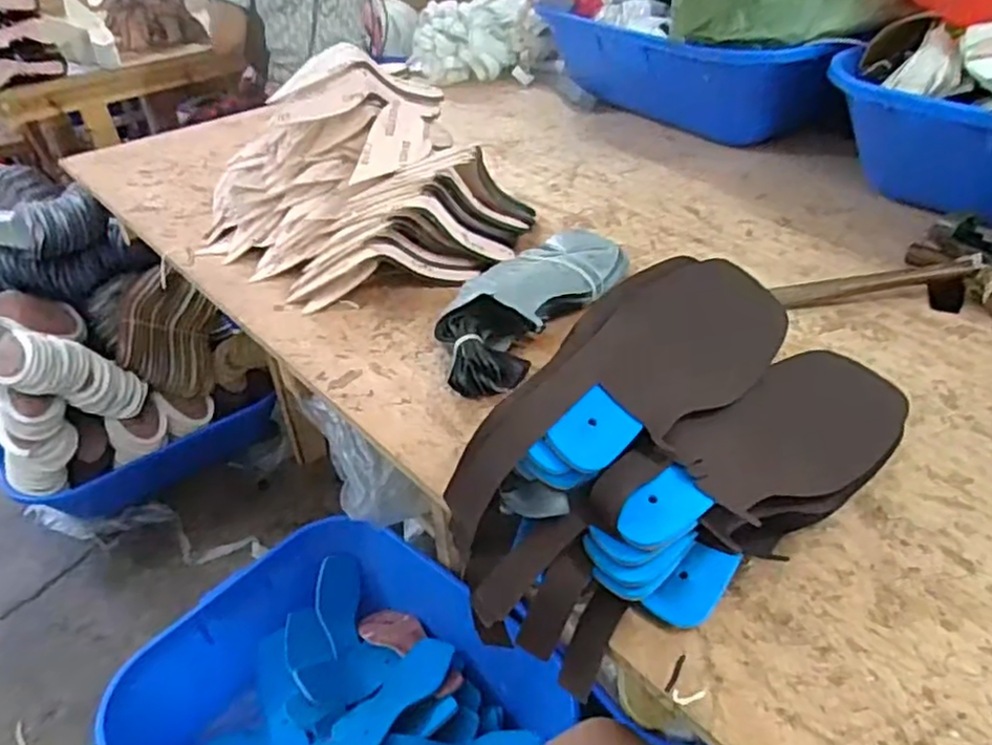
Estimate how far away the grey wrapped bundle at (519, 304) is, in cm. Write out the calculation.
Opposite edges: (601, 235), (450, 388)
Real size ≈ 23.0 cm
Size in pixels = √((601 − 450)² + (388 − 235)²) = 215 px
Focal length ≈ 700 px
Depth = focal length × real size / size in pixels = 700 × 23.0 / 215 = 74.9 cm
